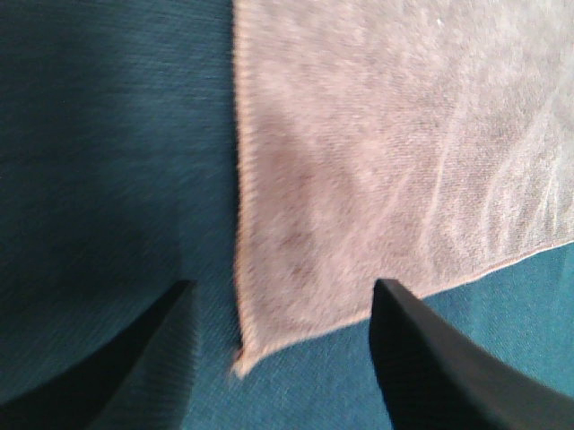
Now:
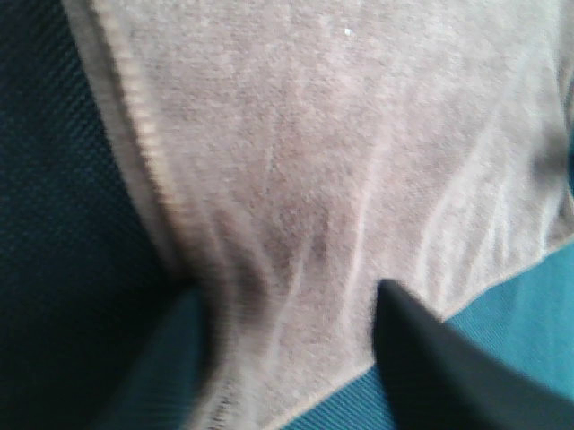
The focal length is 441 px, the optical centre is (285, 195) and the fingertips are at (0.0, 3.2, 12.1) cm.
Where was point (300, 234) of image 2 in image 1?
[399, 166]
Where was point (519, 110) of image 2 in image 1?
[570, 101]
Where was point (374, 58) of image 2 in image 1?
[456, 43]
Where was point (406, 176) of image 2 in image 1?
[477, 141]
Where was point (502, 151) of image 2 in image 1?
[555, 135]
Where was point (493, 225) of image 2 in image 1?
[546, 197]
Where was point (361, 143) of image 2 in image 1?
[446, 104]
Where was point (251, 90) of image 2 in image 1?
[375, 55]
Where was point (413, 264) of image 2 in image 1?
[479, 214]
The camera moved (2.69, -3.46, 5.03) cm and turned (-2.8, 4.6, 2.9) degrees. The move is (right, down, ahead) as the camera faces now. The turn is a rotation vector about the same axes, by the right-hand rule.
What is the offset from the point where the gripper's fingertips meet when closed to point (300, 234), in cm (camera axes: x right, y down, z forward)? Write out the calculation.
In image 1: (399, 166)
Lens distortion: small
Without the rotation = (399, 166) rotated by (2.8, -4.6, -2.9) degrees = (360, 140)
Disparity in y = 140 - 234 = -94 px
Pixels from centre = 140 - 195 = -55 px
Depth = (focal length · move down - pixels from centre · move ahead) / disparity = (441 · (-3.46) - (-55) · 5.03) / (-94) = (-1525.86 - (-276.65)) / (-94) = -1249.21 / (-94) = 13.3 cm
Right of the camera = (x - centre x) · depth / focal length = (300 - 285) · 13.3 / 441 = 0.5 cm
Down from the camera = (y - centre y) · depth / focal length = (234 - 195) · 13.3 / 441 = 1.2 cm
From the fingertips = (right, down, depth) - fingertips = (0.5, 1.2, 13.3) - (0.0, 3.2, 12.1) = (0.5, -2.0, 1.2) cm
Would the fingertips close on that exact spot? no
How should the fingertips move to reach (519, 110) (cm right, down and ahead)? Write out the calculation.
In image 1: (570, 101)
Lens distortion: small
Without the rotation = (570, 101) rotated by (2.8, -4.6, -2.9) degrees = (520, 70)
Disparity in y = 70 - 110 = -40 px
Pixels from centre = 70 - 195 = -125 px
Depth = (focal length · move down - pixels from centre · move ahead) / disparity = (441 · (-3.46) - (-125) · 5.03) / (-40) = (-1525.86 - (-628.75)) / (-40) = -897.11 / (-40) = 22.4 cm
Right of the camera = (x - centre x) · depth / focal length = (519 - 285) · 22.4 / 441 = 11.9 cm
Down from the camera = (y - centre y) · depth / focal length = (110 - 195) · 22.4 / 441 = -4.3 cm
From the fingertips = (right, down, depth) - fingertips = (11.9, -4.3, 22.4) - (0.0, 3.2, 12.1) = (11.9, -7.5, 10.3) cm
Would the fingertips close on that exact spot? no
